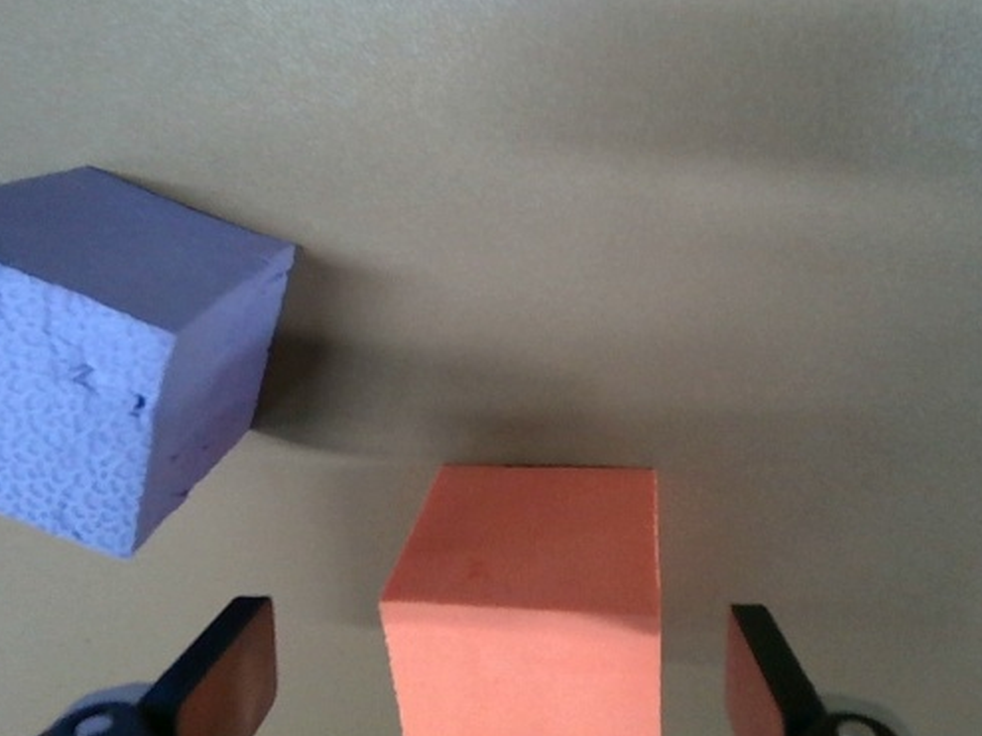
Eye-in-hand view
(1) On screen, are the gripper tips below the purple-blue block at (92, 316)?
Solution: Yes.
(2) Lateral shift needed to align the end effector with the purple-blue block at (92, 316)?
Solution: Looks like 75 mm to the left.
